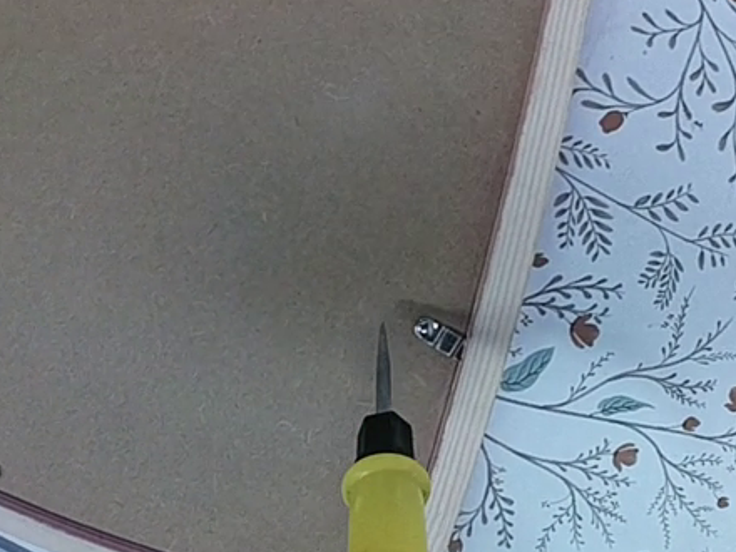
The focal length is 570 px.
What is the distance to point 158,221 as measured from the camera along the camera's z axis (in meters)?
0.19

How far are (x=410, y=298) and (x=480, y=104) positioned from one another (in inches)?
2.74

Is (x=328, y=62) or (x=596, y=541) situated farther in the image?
(x=596, y=541)

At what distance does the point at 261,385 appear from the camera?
0.19 m

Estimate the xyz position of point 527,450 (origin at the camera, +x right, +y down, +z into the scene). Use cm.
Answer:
(6.1, 6.7, 20.6)

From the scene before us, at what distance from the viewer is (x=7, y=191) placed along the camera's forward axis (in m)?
0.19

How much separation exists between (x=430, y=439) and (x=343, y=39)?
141mm

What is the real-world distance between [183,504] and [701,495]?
217 mm

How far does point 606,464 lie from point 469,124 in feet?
0.46

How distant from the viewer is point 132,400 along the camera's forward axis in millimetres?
195

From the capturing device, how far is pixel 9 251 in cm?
19.1

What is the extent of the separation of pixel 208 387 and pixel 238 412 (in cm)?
1.4

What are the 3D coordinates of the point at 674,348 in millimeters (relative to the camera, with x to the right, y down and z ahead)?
(121, 27, 201)

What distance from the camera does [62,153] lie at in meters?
0.19

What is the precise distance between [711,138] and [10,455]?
31.4cm

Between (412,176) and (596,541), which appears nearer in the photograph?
(412,176)

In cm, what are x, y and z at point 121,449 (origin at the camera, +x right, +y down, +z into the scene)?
(-9.5, 6.4, 19.6)

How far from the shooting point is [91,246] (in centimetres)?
19.0

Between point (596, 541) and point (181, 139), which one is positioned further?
point (596, 541)

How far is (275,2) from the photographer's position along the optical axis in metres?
0.18

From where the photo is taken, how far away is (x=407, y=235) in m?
0.19
